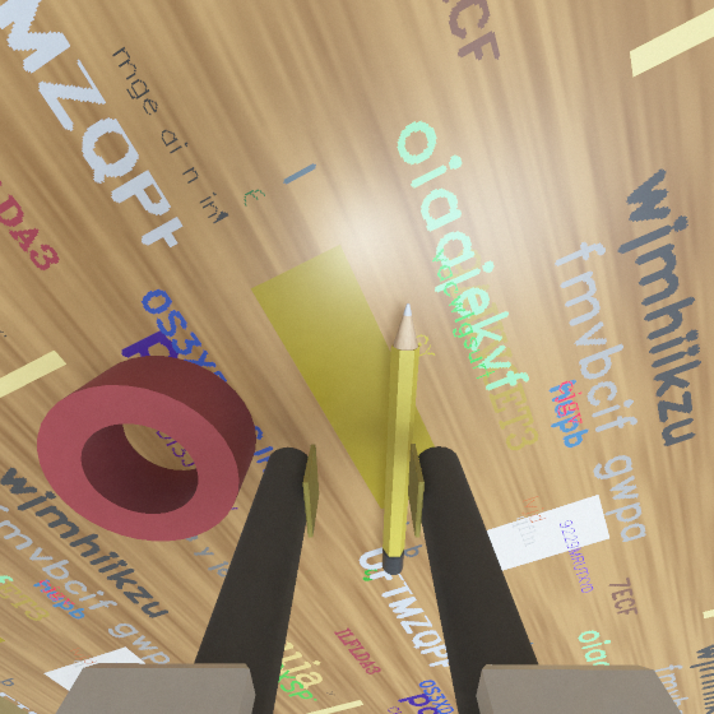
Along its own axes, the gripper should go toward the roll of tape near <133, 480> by 7.3cm to the left and 1.2cm down.
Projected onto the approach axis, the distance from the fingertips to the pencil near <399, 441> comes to 1.1cm.
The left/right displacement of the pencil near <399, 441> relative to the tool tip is 1.1cm to the right.
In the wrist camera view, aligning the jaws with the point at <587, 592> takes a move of 9.5cm to the right and 8.2cm down.
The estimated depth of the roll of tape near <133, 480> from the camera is 11.3cm.
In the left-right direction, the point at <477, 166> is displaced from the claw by 2.8cm to the right.
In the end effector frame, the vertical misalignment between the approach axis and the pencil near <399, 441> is 0.1cm up.
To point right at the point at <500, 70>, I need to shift 3.0cm to the right and 9.6cm up.
